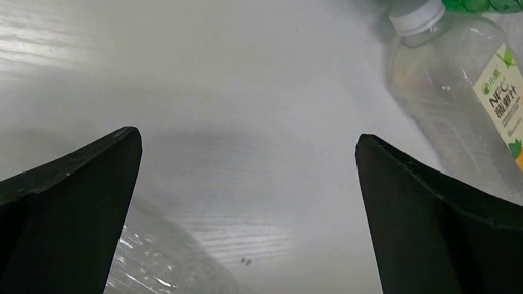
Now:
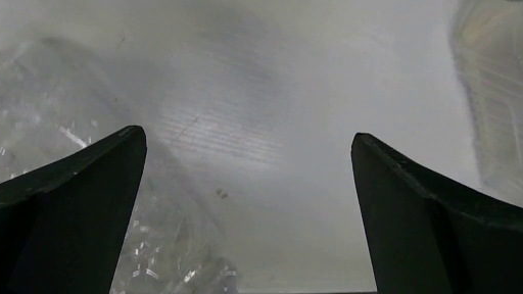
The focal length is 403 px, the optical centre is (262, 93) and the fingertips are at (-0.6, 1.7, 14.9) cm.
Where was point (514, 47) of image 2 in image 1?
[429, 79]
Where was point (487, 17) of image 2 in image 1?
[406, 63]
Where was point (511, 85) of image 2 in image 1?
[441, 107]
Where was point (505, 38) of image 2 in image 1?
[422, 74]
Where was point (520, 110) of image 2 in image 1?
[456, 124]
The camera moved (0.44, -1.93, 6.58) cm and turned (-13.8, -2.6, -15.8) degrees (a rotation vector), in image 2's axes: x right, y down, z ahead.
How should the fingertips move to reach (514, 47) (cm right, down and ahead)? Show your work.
Same point in image 1: (429, 79)
Lens distortion: small
Without the rotation = (429, 79) rotated by (13.8, 2.6, 15.8) degrees = (466, 31)
Disparity in x = 466 - 514 = -48 px
Pixels from centre = 466 - 262 = 204 px
Depth = (focal length * move right - pixels from centre * move ahead) / disparity = (403 * 0.44 - 204 * 6.58) / (-48) = (177.32 - 1342.32) / (-48) = -1165 / (-48) = 24.3 cm
Right of the camera ~ 15.4 cm
Down from the camera ~ -2.8 cm
Offset = (right, down, depth) - fingertips = (15.4, -2.8, 24.3) - (-0.6, 1.7, 14.9) = (16.0, -4.5, 9.4) cm
Between the fingers? no
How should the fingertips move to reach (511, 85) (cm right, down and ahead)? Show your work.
Same point in image 1: (441, 107)
Lens distortion: small
Without the rotation = (441, 107) rotated by (13.8, 2.6, 15.8) degrees = (467, 62)
Disparity in x = 467 - 511 = -44 px
Pixels from centre = 467 - 262 = 205 px
Depth = (focal length * move right - pixels from centre * move ahead) / disparity = (403 * 0.44 - 205 * 6.58) / (-44) = (177.32 - 1348.9) / (-44) = -1171.58 / (-44) = 26.6 cm
Right of the camera ~ 16.6 cm
Down from the camera ~ -0.6 cm
Offset = (right, down, depth) - fingertips = (16.6, -0.6, 26.6) - (-0.6, 1.7, 14.9) = (17.2, -2.3, 11.7) cm
Between the fingers? no
